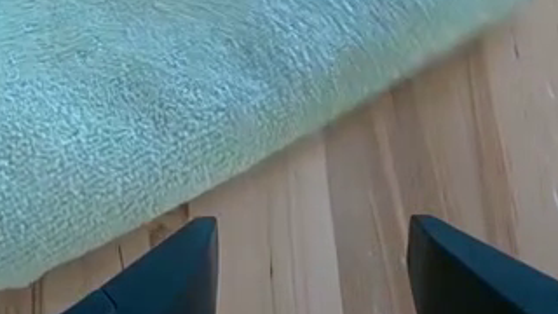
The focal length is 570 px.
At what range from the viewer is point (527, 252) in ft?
0.544

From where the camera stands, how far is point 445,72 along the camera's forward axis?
18.2 cm

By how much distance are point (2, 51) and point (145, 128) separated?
5.8 centimetres

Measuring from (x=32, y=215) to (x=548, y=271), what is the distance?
0.151 metres

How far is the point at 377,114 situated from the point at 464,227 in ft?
0.142

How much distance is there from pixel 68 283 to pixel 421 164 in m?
0.115

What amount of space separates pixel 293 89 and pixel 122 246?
72 millimetres

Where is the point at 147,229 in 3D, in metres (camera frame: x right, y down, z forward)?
(-0.041, 0.023, 0.177)

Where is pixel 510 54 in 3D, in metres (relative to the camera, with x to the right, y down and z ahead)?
(0.074, -0.033, 0.181)

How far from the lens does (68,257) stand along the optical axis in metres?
0.174

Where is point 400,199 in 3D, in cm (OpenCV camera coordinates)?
(3.7, 1.3, 17.3)

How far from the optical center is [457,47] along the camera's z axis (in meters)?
0.183

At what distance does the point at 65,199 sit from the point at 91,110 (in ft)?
0.094

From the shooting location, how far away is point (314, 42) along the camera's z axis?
0.176 meters

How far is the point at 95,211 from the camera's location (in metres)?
0.169

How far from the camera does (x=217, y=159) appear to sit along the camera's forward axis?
175 millimetres

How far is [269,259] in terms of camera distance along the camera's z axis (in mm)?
172

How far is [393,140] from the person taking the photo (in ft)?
0.582
